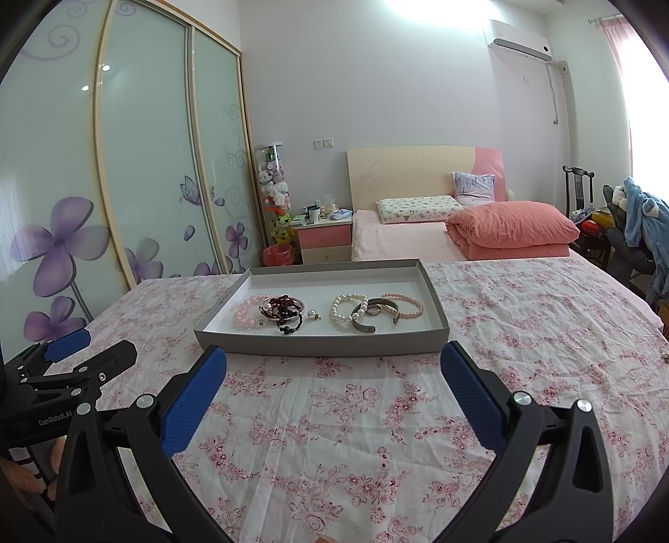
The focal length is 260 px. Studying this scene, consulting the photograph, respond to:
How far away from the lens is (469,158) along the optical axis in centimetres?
193.9

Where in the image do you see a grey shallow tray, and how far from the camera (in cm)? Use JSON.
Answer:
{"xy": [317, 347], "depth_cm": 28.6}

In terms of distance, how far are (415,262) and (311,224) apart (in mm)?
1699

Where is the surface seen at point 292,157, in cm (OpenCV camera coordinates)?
(-37.5, -103.5, 216.8)

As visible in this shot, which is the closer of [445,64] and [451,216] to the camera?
[451,216]

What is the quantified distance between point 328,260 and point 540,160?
247.6cm

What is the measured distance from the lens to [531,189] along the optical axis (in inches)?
79.17

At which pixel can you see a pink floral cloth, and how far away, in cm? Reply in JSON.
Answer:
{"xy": [523, 334], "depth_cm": 26.3}

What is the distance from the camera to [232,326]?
36.8cm

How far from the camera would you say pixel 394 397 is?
22.8cm

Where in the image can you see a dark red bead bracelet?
[283, 308]

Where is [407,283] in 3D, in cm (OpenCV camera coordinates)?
(12.7, 2.2, 43.2)

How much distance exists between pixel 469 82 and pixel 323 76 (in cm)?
137.3

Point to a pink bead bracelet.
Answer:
[243, 311]

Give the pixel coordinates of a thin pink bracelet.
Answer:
(407, 306)

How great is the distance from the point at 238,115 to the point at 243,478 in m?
2.456

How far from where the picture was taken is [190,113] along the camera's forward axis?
1.240 m

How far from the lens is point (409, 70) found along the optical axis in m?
1.723

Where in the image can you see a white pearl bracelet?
(345, 312)

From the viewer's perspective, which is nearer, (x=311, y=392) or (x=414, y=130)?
(x=311, y=392)

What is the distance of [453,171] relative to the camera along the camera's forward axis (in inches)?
78.82

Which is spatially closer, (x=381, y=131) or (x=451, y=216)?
(x=451, y=216)

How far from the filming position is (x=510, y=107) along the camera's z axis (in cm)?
170.0
